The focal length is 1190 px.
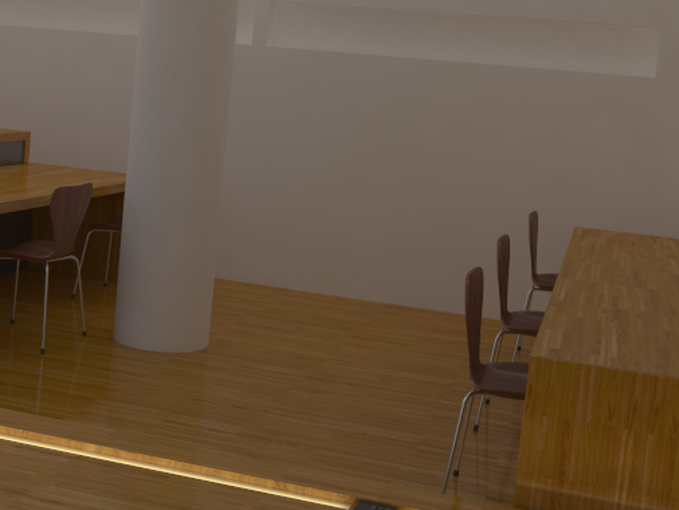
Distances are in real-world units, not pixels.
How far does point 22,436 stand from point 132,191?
6.84 feet

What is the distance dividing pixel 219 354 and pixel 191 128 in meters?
0.99

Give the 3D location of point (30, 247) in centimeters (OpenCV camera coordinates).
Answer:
(-136, -3, 515)

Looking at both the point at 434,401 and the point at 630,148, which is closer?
the point at 434,401

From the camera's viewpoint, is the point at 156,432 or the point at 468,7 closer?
the point at 156,432

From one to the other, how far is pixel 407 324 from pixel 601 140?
1.42 meters

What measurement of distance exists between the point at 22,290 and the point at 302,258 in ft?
5.43

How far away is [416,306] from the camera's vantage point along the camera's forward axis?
6774 mm

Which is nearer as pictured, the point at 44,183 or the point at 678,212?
the point at 44,183

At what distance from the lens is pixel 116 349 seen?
5.06 meters

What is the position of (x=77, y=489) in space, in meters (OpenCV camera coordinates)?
(-0.61, 0.55, 2.77)

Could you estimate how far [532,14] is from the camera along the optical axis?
21.1ft

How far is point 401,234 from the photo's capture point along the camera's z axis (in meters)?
6.74

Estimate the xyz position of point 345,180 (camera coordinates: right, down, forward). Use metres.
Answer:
(0.03, -0.42, 6.77)

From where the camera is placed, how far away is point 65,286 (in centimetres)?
629

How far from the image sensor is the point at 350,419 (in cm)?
444

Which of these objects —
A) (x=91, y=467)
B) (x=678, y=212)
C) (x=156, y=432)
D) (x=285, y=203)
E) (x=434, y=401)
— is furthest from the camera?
(x=285, y=203)

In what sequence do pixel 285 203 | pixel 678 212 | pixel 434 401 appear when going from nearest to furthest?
pixel 434 401
pixel 678 212
pixel 285 203

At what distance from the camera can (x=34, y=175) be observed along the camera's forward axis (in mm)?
5992

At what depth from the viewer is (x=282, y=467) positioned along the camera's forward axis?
122 inches

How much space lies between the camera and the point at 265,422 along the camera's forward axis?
4.27 metres

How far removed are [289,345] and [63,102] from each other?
8.32ft

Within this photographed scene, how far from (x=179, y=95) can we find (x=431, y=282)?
2.30m
